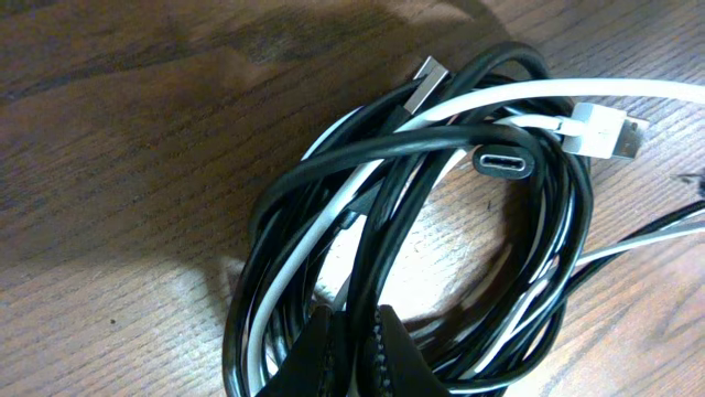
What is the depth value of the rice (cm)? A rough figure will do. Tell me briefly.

I can't tell, because I don't see any rice.

Locate the white plug with one point.

x=600, y=130

Quick one: depth of the black oval plug (cm)? A rough figure will do. Use a full sentence.

In this image, the depth of the black oval plug is roughly 9 centimetres.

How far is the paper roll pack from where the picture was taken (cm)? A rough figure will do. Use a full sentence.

I can't answer that: there isn't a paper roll pack in the photo.

